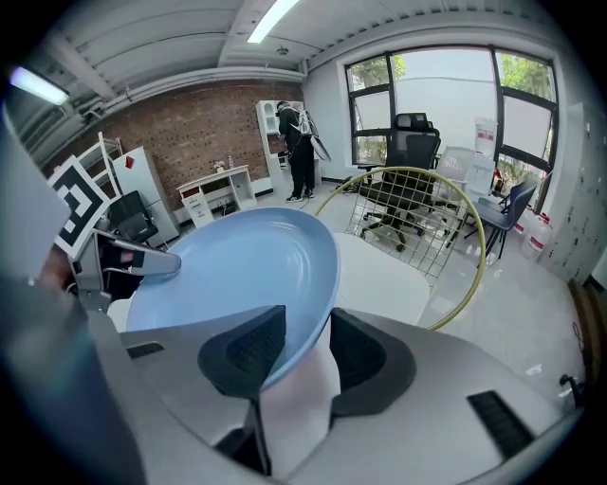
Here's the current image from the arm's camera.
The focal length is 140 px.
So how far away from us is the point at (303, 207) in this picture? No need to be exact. 2.1 meters
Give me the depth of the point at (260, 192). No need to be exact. 3.0 meters
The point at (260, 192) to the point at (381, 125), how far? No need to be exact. 2.8 meters
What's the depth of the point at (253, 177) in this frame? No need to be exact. 2.8 meters
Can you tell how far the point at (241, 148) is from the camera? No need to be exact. 2.4 meters
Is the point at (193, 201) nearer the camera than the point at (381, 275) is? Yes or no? no
